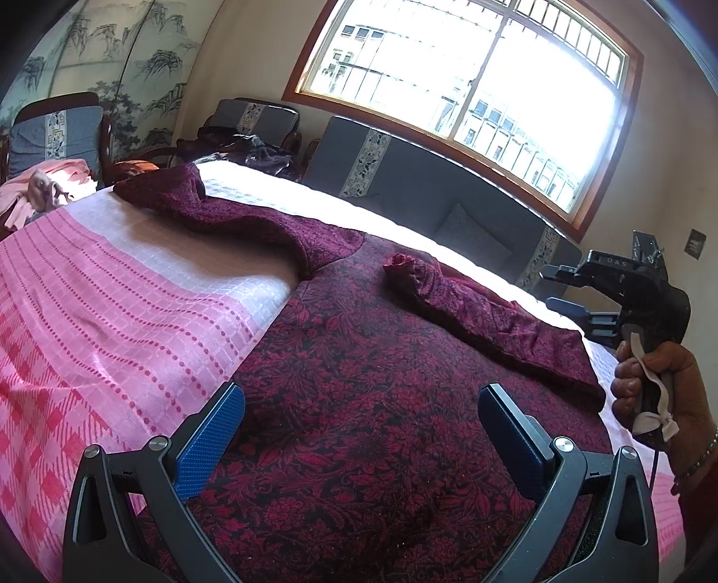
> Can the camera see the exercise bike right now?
no
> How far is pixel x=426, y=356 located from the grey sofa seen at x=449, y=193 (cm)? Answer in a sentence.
Between pixel x=426, y=356 and the grey sofa seen at x=449, y=193, the distance is 118.7 centimeters.
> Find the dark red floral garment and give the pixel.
x=381, y=403
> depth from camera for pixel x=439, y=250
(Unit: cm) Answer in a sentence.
From the viewpoint of this photo, pixel x=439, y=250 is 54.9 centimeters away.
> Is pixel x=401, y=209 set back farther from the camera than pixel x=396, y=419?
yes
